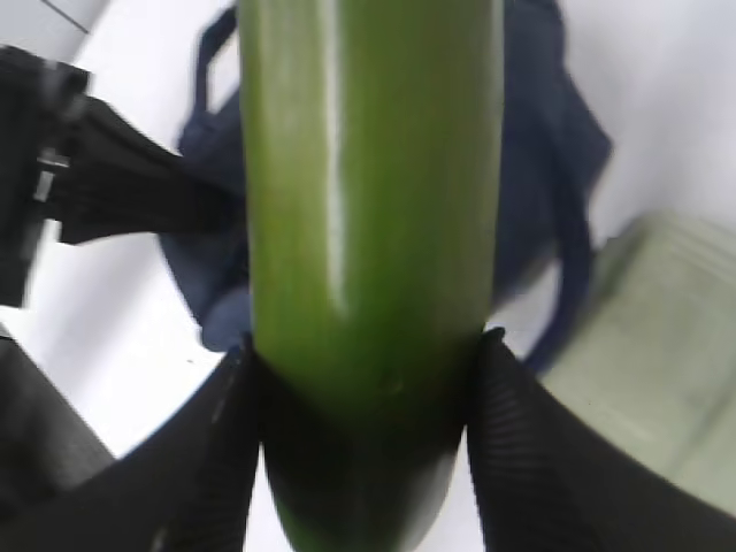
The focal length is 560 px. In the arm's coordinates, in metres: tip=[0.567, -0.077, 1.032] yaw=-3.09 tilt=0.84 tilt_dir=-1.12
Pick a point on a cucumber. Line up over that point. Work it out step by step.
Cucumber: at (368, 171)
Spot straight below the gripper: (365, 373)
Offset right in the picture ≈ 0.017 m
Offset up in the picture ≈ 0.026 m
Picture right, in the arm's axes = (cos(yaw), sin(yaw)) = (cos(-3.09), sin(-3.09)) = (-0.999, -0.052)
Picture up, in the arm's axes = (-sin(yaw), cos(yaw)) = (0.052, -0.999)
Move = offset right · picture right + offset up · picture up = 0.017 · (-0.999, -0.052) + 0.026 · (0.052, -0.999) = (-0.016, -0.027) m
New position = tip + move = (0.567, -0.077) + (-0.016, -0.027) = (0.551, -0.104) m
Distance to move = √((-0.016)² + (-0.027)²) = 0.031 m
Lined up before the move (within 0.02 m)? 0.031 ≥ 0.02, so no
